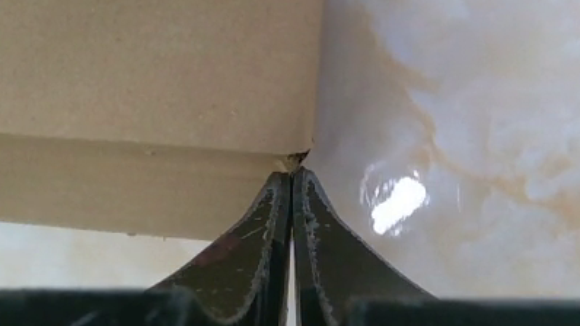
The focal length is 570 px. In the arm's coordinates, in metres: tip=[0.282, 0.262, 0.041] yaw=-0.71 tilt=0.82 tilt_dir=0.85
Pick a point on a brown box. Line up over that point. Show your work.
Brown box: pixel (82, 22)
Where the gripper would land: (293, 167)
Gap right in the image ≈ -0.051 m
Gap up in the image ≈ 0.041 m
Image right, in the arm's axes = (cos(yaw), sin(yaw)) = (cos(-0.71), sin(-0.71)) = (0.758, -0.652)
Image up, in the arm's axes = (-sin(yaw), cos(yaw)) = (0.652, 0.758)
Move = gap right * image right + gap up * image up = -0.051 * (0.758, -0.652) + 0.041 * (0.652, 0.758) = (-0.012, 0.064) m
Goal = tip + move = (0.282, 0.262) + (-0.012, 0.064) = (0.270, 0.326) m
Length of the move = sqrt((-0.012)^2 + 0.064^2) = 0.065 m
Lined up to begin with (within 0.02 m)? 0.065 >= 0.02, so no
